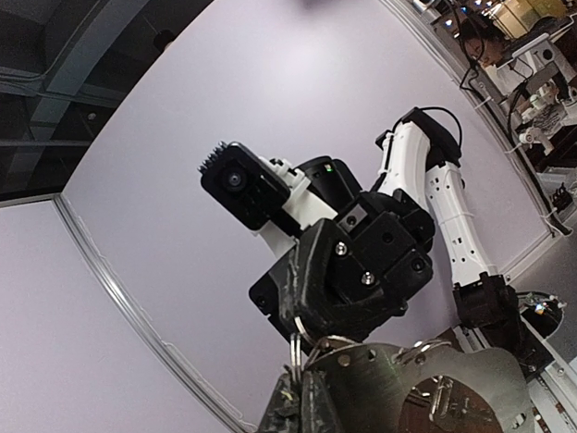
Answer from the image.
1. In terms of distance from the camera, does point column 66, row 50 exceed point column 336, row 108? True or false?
True
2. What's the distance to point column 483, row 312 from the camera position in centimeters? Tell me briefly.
About 35.9 cm from the camera.
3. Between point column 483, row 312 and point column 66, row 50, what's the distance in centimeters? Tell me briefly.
About 277.6 cm.
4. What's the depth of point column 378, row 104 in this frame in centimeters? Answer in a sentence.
The depth is 58.8 cm.
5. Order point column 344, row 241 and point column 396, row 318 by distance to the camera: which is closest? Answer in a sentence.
I'd say point column 344, row 241.
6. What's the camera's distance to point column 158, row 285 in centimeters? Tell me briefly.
Depth: 78.2 cm.
